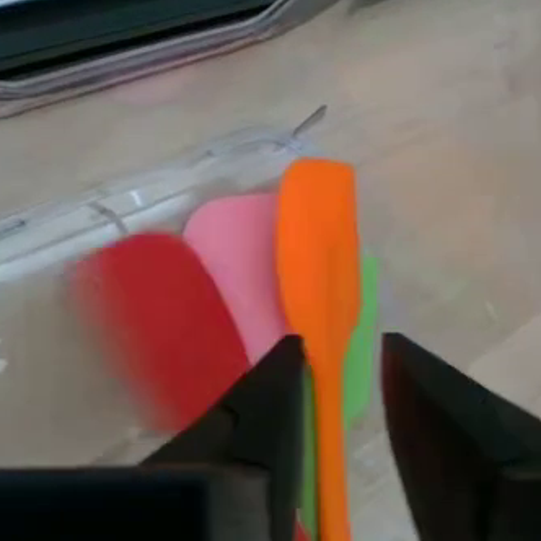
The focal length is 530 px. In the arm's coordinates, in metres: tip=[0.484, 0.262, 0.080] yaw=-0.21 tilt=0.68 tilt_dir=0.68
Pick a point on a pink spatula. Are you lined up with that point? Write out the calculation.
Pink spatula: pixel (238, 271)
Going straight down, the gripper lands at: (224, 350)
Gap right in the picture ~ 0.002 m
Gap up in the picture ~ 0.024 m
Picture right, in the arm's axes = (cos(yaw), sin(yaw)) = (cos(-0.21), sin(-0.21)) = (0.978, -0.208)
Picture up, in the arm's axes = (-sin(yaw), cos(yaw)) = (0.208, 0.978)
Move = gap right * picture right + gap up * picture up = 0.002 * (0.978, -0.208) + 0.024 * (0.208, 0.978) = (0.007, 0.023) m
Target = tip + move = (0.484, 0.262) + (0.007, 0.023) = (0.491, 0.285) m
Distance to move = sqrt(0.007**2 + 0.023**2) = 0.024 m
Lined up (within 0.02 m)? 0.024 >= 0.02, so no
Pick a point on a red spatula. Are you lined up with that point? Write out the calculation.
Red spatula: pixel (155, 313)
Going straight down, the gripper lands at: (224, 350)
Gap right in the picture ~ -0.022 m
Gap up in the picture ~ 0.011 m
Picture right, in the arm's axes = (cos(yaw), sin(yaw)) = (cos(-0.21), sin(-0.21)) = (0.978, -0.208)
Picture up, in the arm's axes = (-sin(yaw), cos(yaw)) = (0.208, 0.978)
Move = gap right * picture right + gap up * picture up = -0.022 * (0.978, -0.208) + 0.011 * (0.208, 0.978) = (-0.019, 0.015) m
Target = tip + move = (0.484, 0.262) + (-0.019, 0.015) = (0.465, 0.277) m
Distance to move = sqrt((-0.019)**2 + 0.015**2) = 0.024 m
Lined up (within 0.02 m)? 0.024 >= 0.02, so no
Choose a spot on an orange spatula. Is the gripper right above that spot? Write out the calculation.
Orange spatula: pixel (318, 287)
Going straight down, the gripper lands at: (224, 350)
Gap right in the picture ~ 0.016 m
Gap up in the picture ~ 0.018 m
Picture right, in the arm's axes = (cos(yaw), sin(yaw)) = (cos(-0.21), sin(-0.21)) = (0.978, -0.208)
Picture up, in the arm's axes = (-sin(yaw), cos(yaw)) = (0.208, 0.978)
Move = gap right * picture right + gap up * picture up = 0.016 * (0.978, -0.208) + 0.018 * (0.208, 0.978) = (0.019, 0.014) m
Target = tip + move = (0.484, 0.262) + (0.019, 0.014) = (0.503, 0.276) m
Distance to move = sqrt(0.019**2 + 0.014**2) = 0.024 m
Lined up (within 0.02 m)? 0.024 >= 0.02, so no
